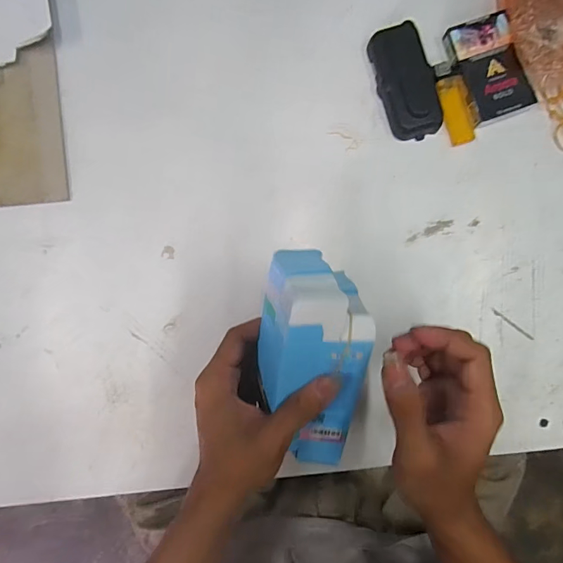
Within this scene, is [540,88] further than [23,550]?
No

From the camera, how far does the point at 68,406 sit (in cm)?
40.2

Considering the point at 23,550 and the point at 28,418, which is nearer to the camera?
the point at 28,418

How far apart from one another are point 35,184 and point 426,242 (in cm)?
38.5

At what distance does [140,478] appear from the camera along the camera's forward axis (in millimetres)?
394

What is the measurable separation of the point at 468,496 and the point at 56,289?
396 mm

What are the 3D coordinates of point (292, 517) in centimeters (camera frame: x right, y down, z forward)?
(1.2, 24.5, 41.5)

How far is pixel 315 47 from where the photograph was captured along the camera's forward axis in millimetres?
420

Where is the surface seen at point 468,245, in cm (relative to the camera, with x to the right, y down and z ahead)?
(19.0, -3.6, 40.9)

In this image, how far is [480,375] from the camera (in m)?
0.255

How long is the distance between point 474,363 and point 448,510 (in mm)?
97

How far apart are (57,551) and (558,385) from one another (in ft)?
3.986

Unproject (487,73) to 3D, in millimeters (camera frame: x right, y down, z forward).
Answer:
(202, -202, 399)

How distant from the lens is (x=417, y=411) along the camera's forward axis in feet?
0.801

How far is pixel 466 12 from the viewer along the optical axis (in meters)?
0.403

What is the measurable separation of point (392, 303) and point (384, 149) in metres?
0.154

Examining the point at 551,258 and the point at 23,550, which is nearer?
the point at 551,258

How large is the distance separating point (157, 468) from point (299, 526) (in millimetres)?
157

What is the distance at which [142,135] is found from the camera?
0.415 metres

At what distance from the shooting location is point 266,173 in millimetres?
411

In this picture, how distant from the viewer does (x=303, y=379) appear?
0.269m
